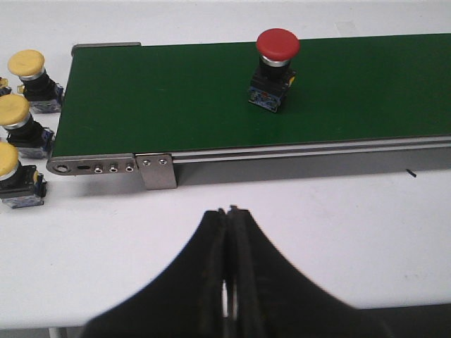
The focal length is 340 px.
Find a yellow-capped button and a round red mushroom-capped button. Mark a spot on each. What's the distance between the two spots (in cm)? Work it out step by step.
Yellow-capped button: pixel (25, 63), depth ≈ 37.8 cm
Round red mushroom-capped button: pixel (277, 44), depth ≈ 30.0 cm
Gap in the image plane ≈ 26.2 cm
Depth gap = 37.8 − 30.0 = 7.8 cm
Distance = √(gap in the image plane² + depth gap²) = √(26.2² + 7.8²) = 27.3 cm
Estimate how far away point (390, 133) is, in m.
0.34
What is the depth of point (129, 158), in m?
0.32
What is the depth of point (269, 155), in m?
0.35
